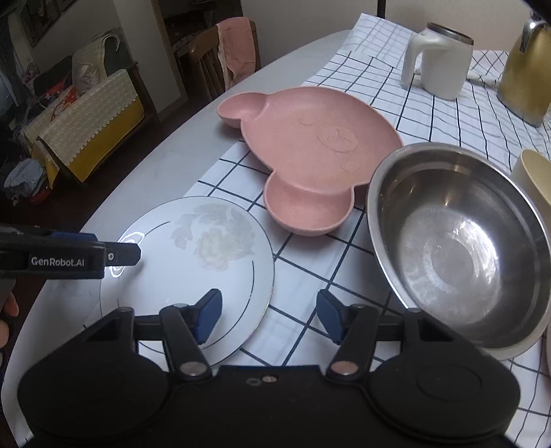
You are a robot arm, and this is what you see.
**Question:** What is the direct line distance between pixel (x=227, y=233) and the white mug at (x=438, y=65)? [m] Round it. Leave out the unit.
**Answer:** 0.44

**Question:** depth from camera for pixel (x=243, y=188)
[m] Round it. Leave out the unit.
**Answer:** 0.26

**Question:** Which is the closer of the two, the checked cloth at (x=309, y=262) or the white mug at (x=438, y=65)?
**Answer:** checked cloth

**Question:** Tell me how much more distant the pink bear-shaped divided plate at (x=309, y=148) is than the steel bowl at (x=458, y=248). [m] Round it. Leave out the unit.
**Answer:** 0.09

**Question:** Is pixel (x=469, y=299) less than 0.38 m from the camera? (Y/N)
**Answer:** Y

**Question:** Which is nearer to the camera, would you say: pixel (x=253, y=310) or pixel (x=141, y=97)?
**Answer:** pixel (x=253, y=310)

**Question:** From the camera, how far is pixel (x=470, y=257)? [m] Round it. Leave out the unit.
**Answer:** 0.18

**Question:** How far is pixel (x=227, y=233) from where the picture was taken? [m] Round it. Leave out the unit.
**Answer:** 0.23

